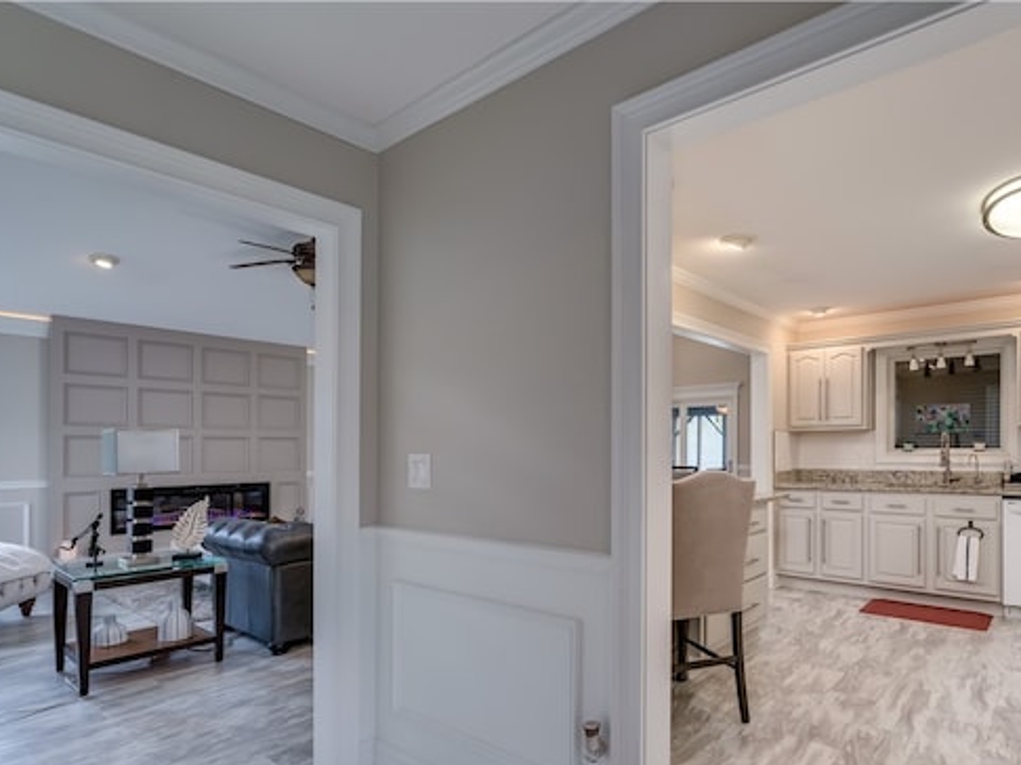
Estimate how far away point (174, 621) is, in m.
3.626
